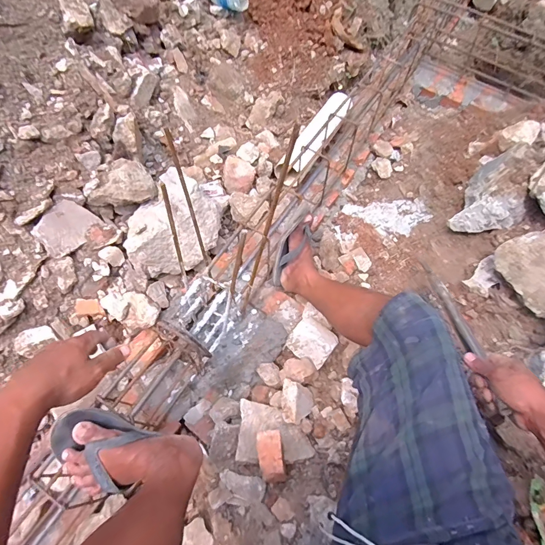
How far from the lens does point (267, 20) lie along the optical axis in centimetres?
123.7

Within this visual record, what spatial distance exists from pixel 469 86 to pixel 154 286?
4.460 feet

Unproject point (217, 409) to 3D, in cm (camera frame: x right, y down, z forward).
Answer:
(-11.9, 29.6, 78.5)

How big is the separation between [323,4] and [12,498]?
5.002 feet

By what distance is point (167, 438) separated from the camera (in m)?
0.65

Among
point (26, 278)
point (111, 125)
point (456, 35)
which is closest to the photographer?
point (26, 278)

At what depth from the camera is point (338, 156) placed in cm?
113.2

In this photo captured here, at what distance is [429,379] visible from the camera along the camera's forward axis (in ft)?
1.77

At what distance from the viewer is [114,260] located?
89.9 centimetres

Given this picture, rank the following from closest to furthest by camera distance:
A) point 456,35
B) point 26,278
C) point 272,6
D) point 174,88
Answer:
1. point 26,278
2. point 174,88
3. point 272,6
4. point 456,35

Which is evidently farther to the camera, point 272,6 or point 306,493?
point 272,6

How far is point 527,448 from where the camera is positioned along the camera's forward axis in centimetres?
63.9

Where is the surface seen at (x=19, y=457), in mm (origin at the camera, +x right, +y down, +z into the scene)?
(-227, 165, 326)

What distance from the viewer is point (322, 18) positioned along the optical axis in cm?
124.8

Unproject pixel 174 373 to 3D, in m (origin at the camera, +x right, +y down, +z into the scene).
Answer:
(-0.235, 0.241, 0.873)

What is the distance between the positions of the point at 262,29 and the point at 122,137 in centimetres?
68.2

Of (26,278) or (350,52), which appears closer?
(26,278)

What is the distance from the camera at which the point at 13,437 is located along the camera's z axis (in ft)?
1.07

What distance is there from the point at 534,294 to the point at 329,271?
0.46 meters

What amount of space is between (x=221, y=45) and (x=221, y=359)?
99.5 centimetres

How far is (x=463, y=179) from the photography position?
990mm

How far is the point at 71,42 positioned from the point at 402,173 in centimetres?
99.2
